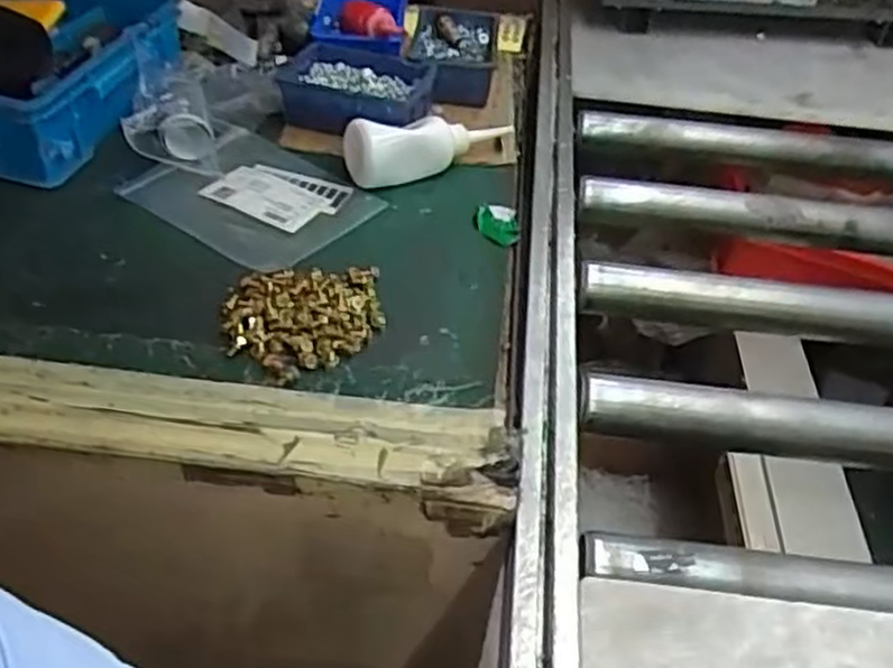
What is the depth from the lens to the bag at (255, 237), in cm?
74.7
